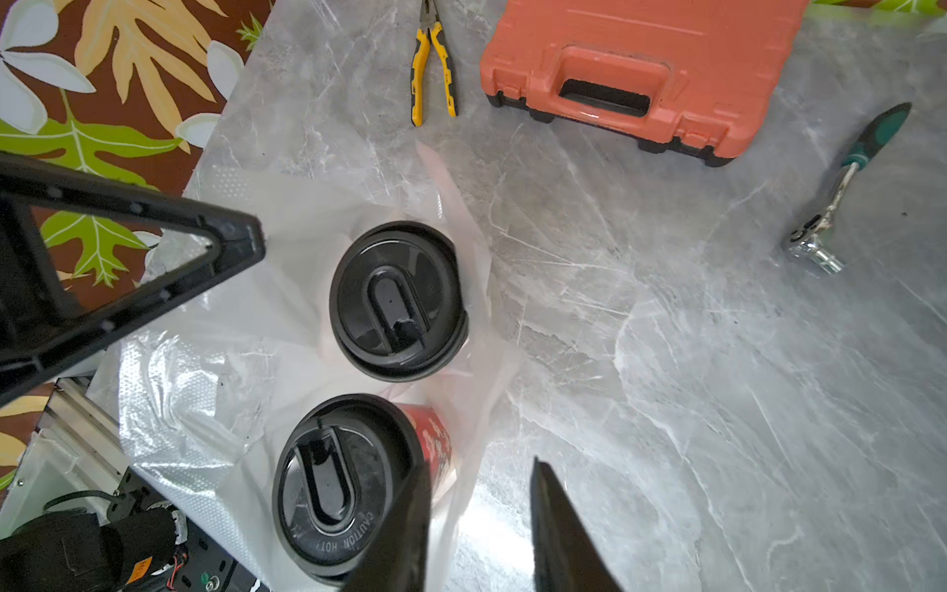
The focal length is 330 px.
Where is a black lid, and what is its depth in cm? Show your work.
Location: (396, 305)
Endpoints: (330, 315), (460, 289)
Apparent size = √((460 − 330)² + (315 − 289)²) = 133 px
Actual size ≈ 8.2 cm
Depth = focal length × actual size ÷ apparent size = 330 × 8.2 ÷ 133 = 20.3 cm
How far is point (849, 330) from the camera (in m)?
0.281
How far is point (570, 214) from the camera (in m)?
0.355
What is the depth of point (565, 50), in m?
0.327
